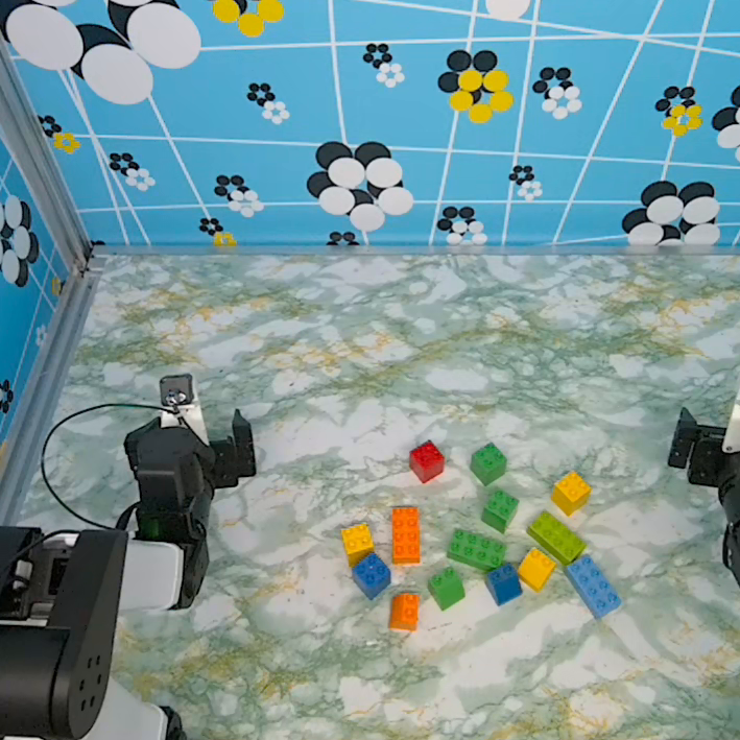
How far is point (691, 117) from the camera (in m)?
1.085
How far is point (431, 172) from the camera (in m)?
1.166
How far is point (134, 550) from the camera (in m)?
0.599
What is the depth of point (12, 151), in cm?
107.4
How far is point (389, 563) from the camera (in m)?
0.907
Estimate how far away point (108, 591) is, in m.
0.495
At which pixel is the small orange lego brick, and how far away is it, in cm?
(404, 614), 84.7 cm
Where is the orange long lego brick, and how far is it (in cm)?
(404, 522), 92.3 cm
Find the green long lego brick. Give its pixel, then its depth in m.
(470, 548), 0.901 m
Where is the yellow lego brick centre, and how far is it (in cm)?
(536, 569), 88.1 cm
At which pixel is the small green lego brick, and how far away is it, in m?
(447, 586), 0.872 m
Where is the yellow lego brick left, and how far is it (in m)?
(358, 543), 0.884 m
